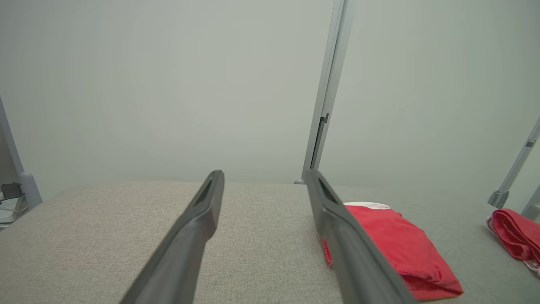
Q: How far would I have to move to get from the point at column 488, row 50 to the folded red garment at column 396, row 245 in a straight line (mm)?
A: Roughly 899 mm.
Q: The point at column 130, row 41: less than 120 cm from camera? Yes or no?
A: Yes
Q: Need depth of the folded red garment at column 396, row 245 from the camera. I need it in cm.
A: Depth: 25.3 cm.
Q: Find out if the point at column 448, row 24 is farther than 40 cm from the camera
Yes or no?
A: Yes
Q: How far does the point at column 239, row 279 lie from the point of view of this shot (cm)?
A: Estimated at 24.2 cm.
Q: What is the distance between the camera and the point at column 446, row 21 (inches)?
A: Looks like 25.1 in.
